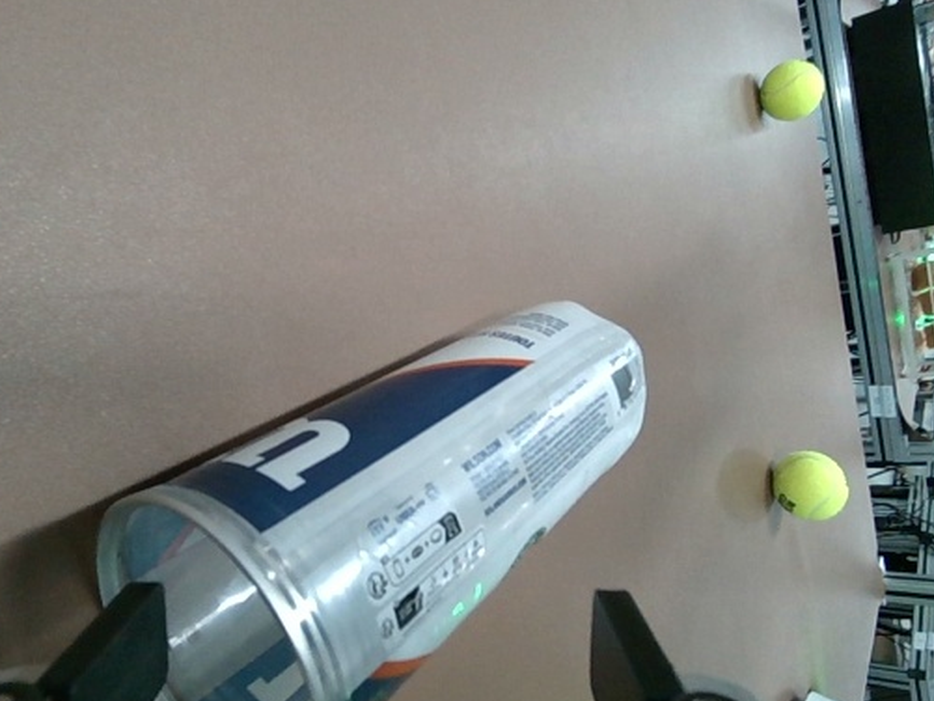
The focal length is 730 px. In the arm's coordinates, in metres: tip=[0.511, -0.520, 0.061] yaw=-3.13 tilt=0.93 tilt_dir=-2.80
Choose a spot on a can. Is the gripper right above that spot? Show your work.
Can: at (420, 537)
Where the gripper would land: (379, 630)
Offset right in the picture ≈ 0.012 m
Offset up in the picture ≈ 0.020 m
Picture right, in the arm's axes = (cos(yaw), sin(yaw)) = (cos(-3.13), sin(-3.13)) = (-1.000, -0.012)
Picture up, in the arm's axes = (-sin(yaw), cos(yaw)) = (0.012, -1.000)
Move = offset right × picture right + offset up × picture up = 0.012 × (-1.000, -0.012) + 0.020 × (0.012, -1.000) = (-0.012, -0.020) m
New position = tip + move = (0.511, -0.520) + (-0.012, -0.020) = (0.499, -0.540) m
Distance to move = √((-0.012)² + (-0.020)²) = 0.023 m
Lined up (within 0.02 m)? 0.023 ≥ 0.02, so no
